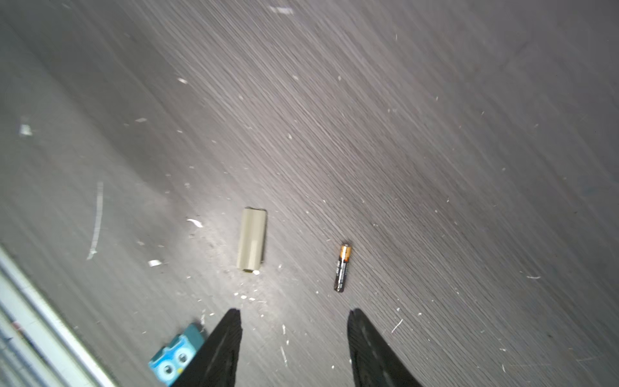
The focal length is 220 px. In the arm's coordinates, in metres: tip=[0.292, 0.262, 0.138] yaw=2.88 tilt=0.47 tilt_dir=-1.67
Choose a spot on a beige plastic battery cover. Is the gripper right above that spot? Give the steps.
Beige plastic battery cover: at (250, 241)
Spot straight below the gripper: (303, 249)
Error right in the picture ≈ -0.052 m
Error up in the picture ≈ 0.009 m
Picture right, in the arm's axes = (cos(yaw), sin(yaw)) = (cos(2.88), sin(2.88)) = (-0.966, 0.259)
Picture up, in the arm's axes = (-sin(yaw), cos(yaw)) = (-0.259, -0.966)
Move = error right · picture right + error up · picture up = -0.052 · (-0.966, 0.259) + 0.009 · (-0.259, -0.966) = (0.048, -0.022) m
Goal = tip + move = (0.292, 0.262) + (0.048, -0.022) = (0.340, 0.240) m
Length of the move = √(0.048² + (-0.022)²) = 0.053 m
Lined up (within 0.02 m)? 0.053 ≥ 0.02, so no
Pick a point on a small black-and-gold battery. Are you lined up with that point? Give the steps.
Small black-and-gold battery: at (342, 268)
Spot straight below the gripper: (303, 249)
Error right in the picture ≈ 0.038 m
Error up in the picture ≈ -0.015 m
Picture right, in the arm's axes = (cos(yaw), sin(yaw)) = (cos(2.88), sin(2.88)) = (-0.966, 0.259)
Picture up, in the arm's axes = (-sin(yaw), cos(yaw)) = (-0.259, -0.966)
Move = error right · picture right + error up · picture up = 0.038 · (-0.966, 0.259) + (-0.015) · (-0.259, -0.966) = (-0.033, 0.024) m
Goal = tip + move = (0.292, 0.262) + (-0.033, 0.024) = (0.259, 0.286) m
Length of the move = √((-0.033)² + 0.024²) = 0.041 m
Lined up (within 0.02 m)? 0.041 ≥ 0.02, so no
